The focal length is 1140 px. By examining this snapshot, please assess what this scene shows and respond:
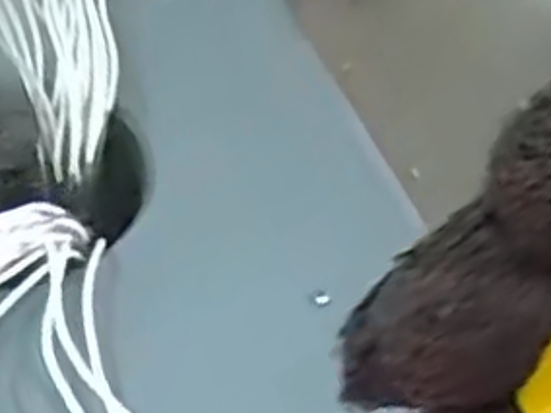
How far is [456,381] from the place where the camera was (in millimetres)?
169

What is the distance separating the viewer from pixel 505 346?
170 millimetres

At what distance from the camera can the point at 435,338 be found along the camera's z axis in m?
0.168

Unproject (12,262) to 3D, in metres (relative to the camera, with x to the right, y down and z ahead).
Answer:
(-0.095, 0.020, 0.414)

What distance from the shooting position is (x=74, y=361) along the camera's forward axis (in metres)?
0.381

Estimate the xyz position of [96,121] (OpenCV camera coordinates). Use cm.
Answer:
(-7.3, -3.4, 46.5)

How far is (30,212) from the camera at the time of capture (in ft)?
1.420

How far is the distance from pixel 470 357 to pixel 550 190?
0.089ft

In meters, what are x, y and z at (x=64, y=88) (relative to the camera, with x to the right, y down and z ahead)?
(-0.085, -0.048, 0.464)

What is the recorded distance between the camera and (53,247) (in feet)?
1.390

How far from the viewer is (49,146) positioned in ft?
1.542

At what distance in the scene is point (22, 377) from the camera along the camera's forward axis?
397mm

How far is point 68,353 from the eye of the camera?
1.256ft
